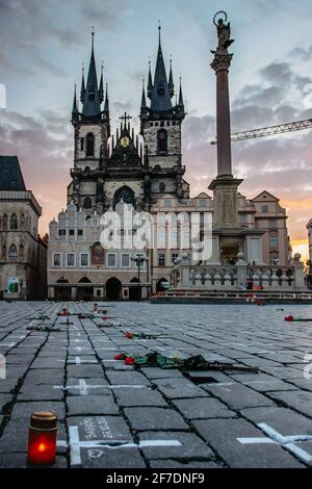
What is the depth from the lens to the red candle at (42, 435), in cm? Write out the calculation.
Edges: (43, 411), (41, 464)
Physical size parallel to the image plane ~ 22.1 cm
Size in pixels = sqrt((43 - 41)**2 + (464 - 411)**2) = 53 px
Focal length ~ 460 px
Distance from the camera = focal length * physical size / size in pixels = 460 * 22.1 / 53 = 191.8 cm
